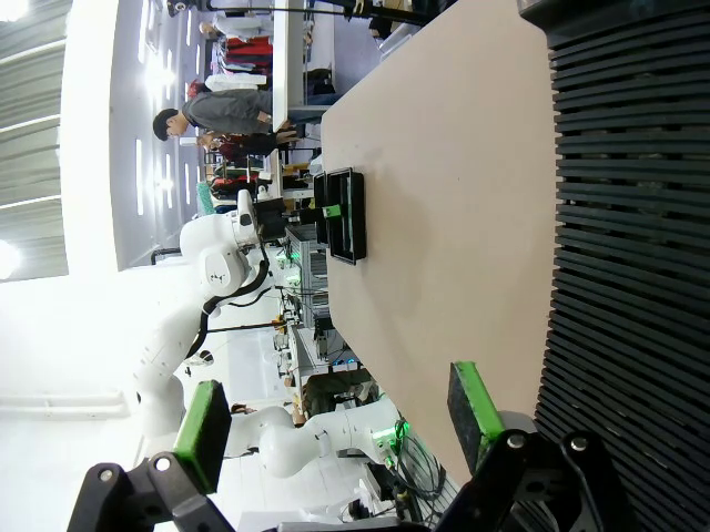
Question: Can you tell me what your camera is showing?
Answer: The view is turned sideways and shows a tan tabletop with a black tray, a black slatted surface, my green-padded gripper fingers, white robot arms and people in a bright room.

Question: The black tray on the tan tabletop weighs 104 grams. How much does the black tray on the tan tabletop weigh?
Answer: 104 grams

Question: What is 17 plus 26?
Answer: 43

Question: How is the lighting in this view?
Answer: Bright, with washed-out white areas

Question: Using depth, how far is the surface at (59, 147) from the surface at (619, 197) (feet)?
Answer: ~15.8 ft

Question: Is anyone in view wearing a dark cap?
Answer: Yes, a person in the background is wearing a dark cap.

